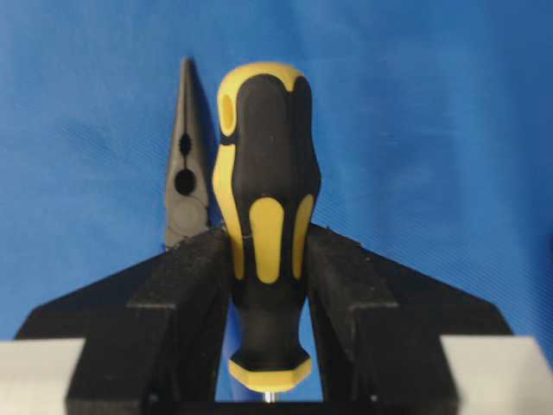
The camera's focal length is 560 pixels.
Please tell me the depth of the spot at pixel 60,159 as seen from the camera. Round it.
22 centimeters
Relative to the camera, is the spot at pixel 482,229 nearer than the spot at pixel 105,317?
no
What depth would a depth sensor at the camera report for the spot at pixel 409,127? Round it.
22 centimeters
Is the camera closer to the spot at pixel 437,358 than to the spot at pixel 371,100?
yes
what's the real distance the spot at pixel 60,159 to the spot at pixel 371,100
Round it.
13 centimeters
